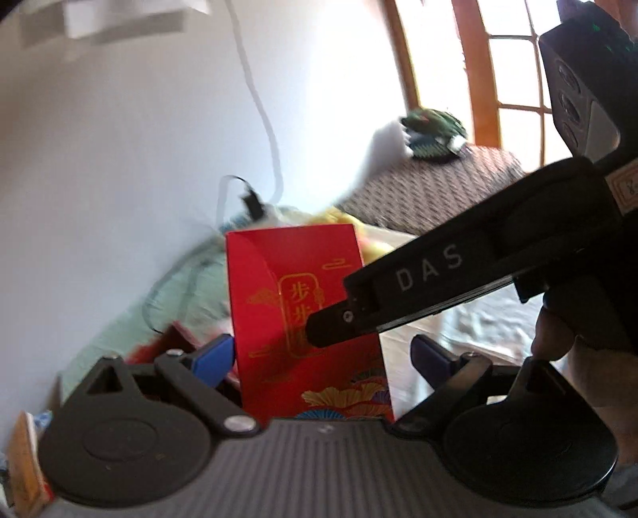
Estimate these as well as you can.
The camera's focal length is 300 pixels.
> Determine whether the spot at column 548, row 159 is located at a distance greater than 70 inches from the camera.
no
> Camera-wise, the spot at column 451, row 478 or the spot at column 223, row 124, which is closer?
spot at column 451, row 478
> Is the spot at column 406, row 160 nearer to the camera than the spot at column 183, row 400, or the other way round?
spot at column 183, row 400
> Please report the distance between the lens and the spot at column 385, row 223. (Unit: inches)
33.8
